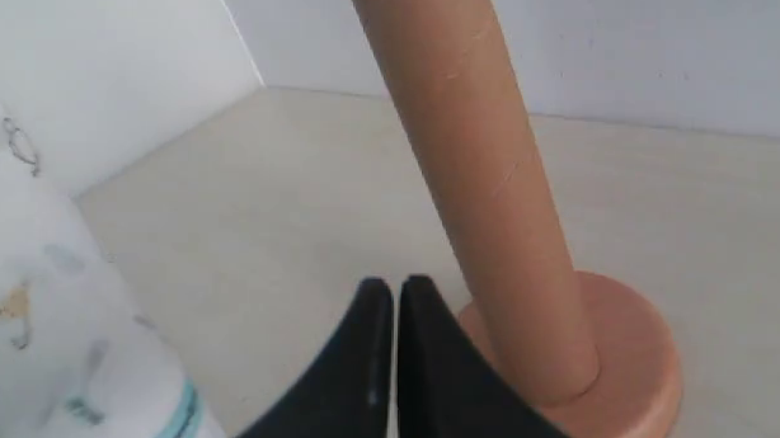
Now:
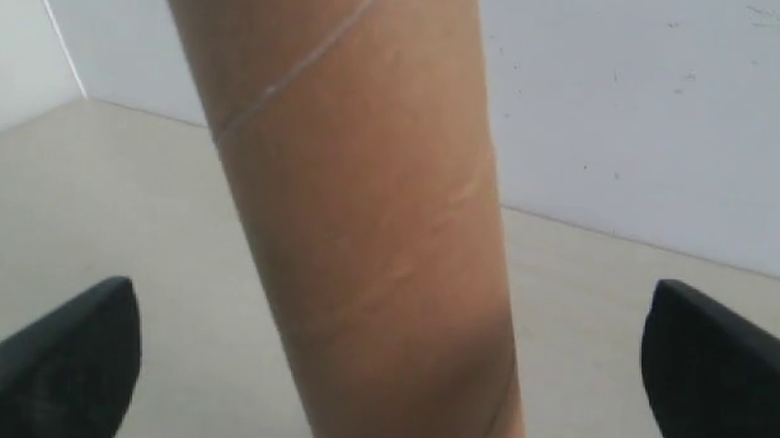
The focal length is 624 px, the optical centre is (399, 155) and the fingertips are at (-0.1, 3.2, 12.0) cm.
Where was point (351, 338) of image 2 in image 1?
[434, 113]
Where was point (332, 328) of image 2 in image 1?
[425, 108]
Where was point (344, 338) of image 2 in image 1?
[432, 113]
